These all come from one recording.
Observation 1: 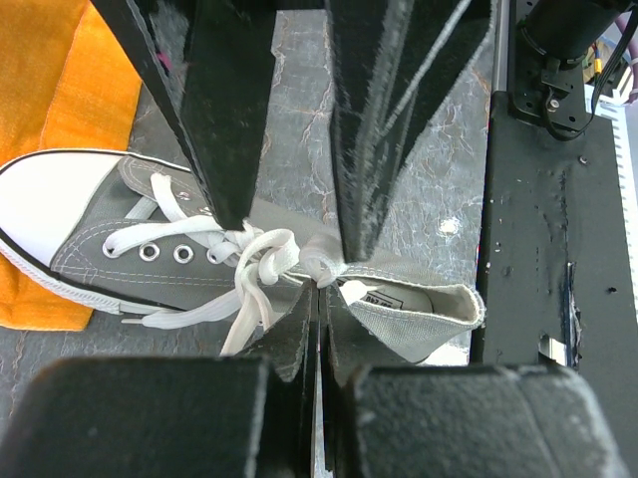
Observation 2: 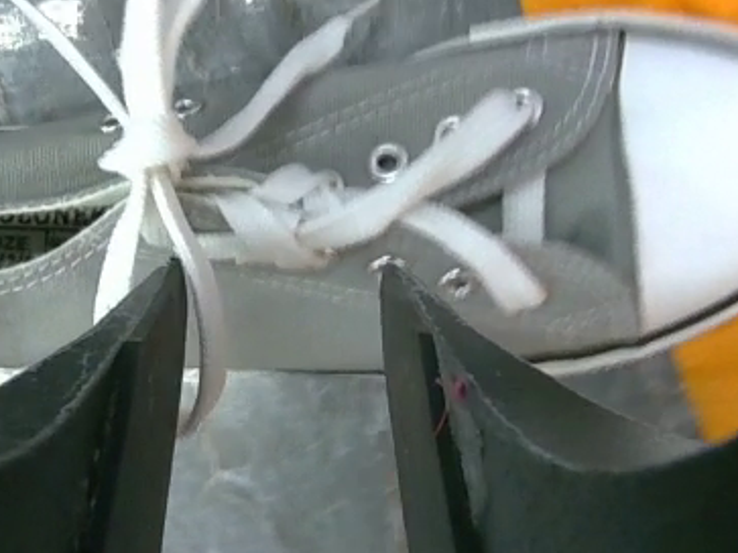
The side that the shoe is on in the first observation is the left.
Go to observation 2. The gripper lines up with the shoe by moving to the right.
